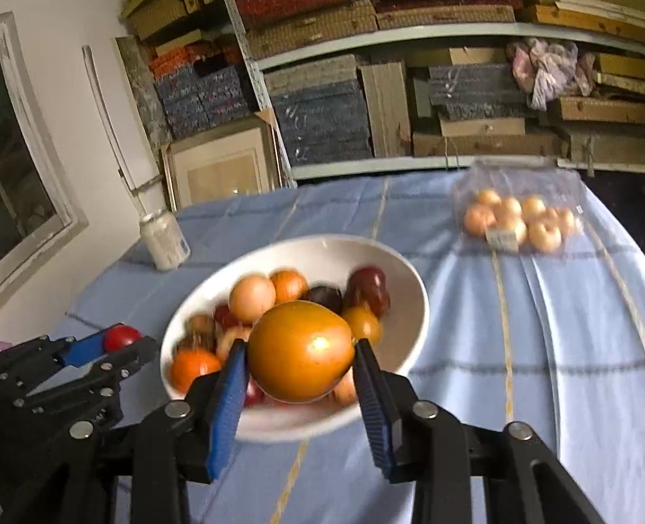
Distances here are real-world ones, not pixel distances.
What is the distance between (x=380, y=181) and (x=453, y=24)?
0.846m

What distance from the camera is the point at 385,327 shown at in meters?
0.287

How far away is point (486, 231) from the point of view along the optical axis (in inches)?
13.64

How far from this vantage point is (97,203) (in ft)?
3.957

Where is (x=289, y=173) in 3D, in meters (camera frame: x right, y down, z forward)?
(-0.143, -0.395, 1.414)

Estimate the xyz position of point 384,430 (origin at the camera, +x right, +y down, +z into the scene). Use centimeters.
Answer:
(1.6, 4.1, 7.1)

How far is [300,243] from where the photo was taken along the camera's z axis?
0.389 m

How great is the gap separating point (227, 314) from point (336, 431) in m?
0.160

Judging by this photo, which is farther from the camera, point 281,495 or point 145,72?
point 145,72

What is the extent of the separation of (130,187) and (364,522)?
1.622 meters

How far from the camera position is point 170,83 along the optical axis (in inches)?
53.44

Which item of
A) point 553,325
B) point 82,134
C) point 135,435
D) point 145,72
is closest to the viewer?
point 135,435

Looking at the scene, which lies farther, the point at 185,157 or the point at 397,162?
the point at 185,157

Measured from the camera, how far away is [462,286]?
312 mm

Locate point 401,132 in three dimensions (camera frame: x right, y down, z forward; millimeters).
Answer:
(325, -518, 1216)

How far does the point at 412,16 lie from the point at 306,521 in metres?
1.312

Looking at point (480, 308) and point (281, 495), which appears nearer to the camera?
point (281, 495)

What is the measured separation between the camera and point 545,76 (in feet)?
2.544

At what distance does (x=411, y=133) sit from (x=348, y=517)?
1.295m

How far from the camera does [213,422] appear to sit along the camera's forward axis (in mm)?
68

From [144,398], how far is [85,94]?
149.3cm

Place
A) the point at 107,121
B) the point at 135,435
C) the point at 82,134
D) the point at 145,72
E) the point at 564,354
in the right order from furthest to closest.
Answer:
the point at 145,72
the point at 107,121
the point at 82,134
the point at 564,354
the point at 135,435

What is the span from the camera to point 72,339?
0.176 metres
